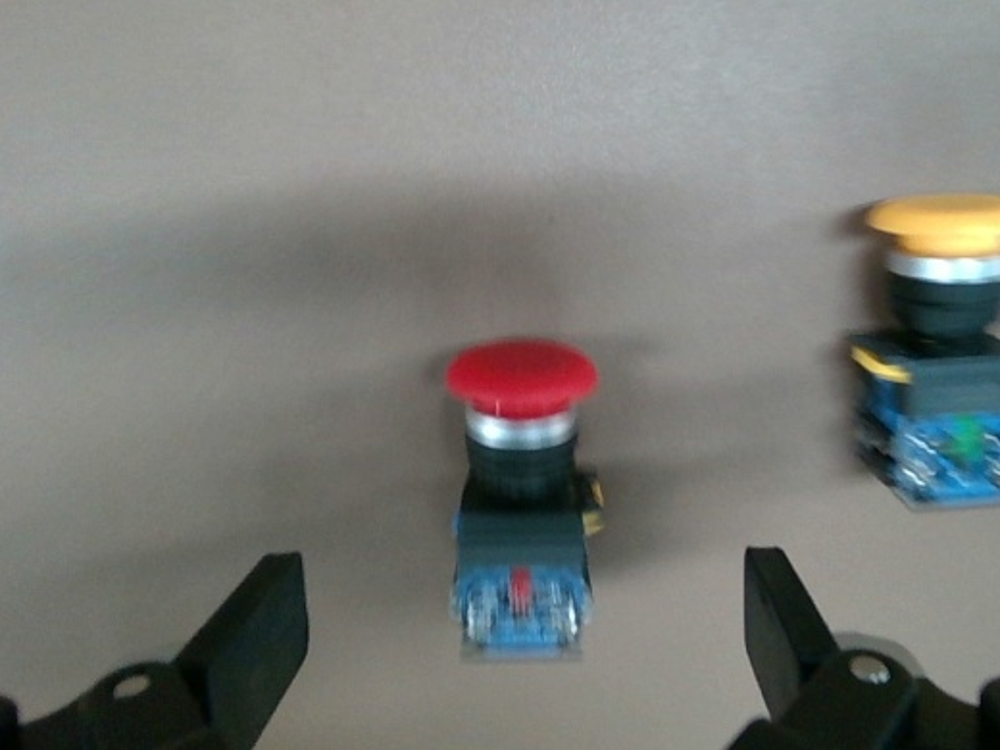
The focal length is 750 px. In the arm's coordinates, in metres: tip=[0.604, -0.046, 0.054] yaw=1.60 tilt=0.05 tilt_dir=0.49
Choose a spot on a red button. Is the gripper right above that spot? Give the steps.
Red button: at (516, 379)
Going straight down, the gripper lands at: (527, 515)
Error right in the picture ~ -0.002 m
Error up in the picture ~ 0.035 m
Picture right, in the arm's axes = (cos(yaw), sin(yaw)) = (cos(1.60), sin(1.60)) = (-0.029, 1.000)
Picture up, in the arm's axes = (-sin(yaw), cos(yaw)) = (-1.000, -0.029)
Move = error right * picture right + error up * picture up = -0.002 * (-0.029, 1.000) + 0.035 * (-1.000, -0.029) = (-0.035, -0.003) m
Target = tip + move = (0.604, -0.046) + (-0.035, -0.003) = (0.569, -0.049) m
Distance to move = sqrt((-0.035)**2 + (-0.003)**2) = 0.035 m
Lined up (within 0.02 m)? 0.035 >= 0.02, so no
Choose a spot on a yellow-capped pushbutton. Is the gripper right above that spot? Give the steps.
Yellow-capped pushbutton: at (947, 225)
Going straight down, the gripper lands at: (527, 515)
Error right in the picture ~ 0.102 m
Error up in the picture ~ 0.071 m
Picture right, in the arm's axes = (cos(yaw), sin(yaw)) = (cos(1.60), sin(1.60)) = (-0.029, 1.000)
Picture up, in the arm's axes = (-sin(yaw), cos(yaw)) = (-1.000, -0.029)
Move = error right * picture right + error up * picture up = 0.102 * (-0.029, 1.000) + 0.071 * (-1.000, -0.029) = (-0.074, 0.100) m
Target = tip + move = (0.604, -0.046) + (-0.074, 0.100) = (0.530, 0.054) m
Distance to move = sqrt((-0.074)**2 + 0.100**2) = 0.124 m
Lined up (within 0.02 m)? 0.124 >= 0.02, so no
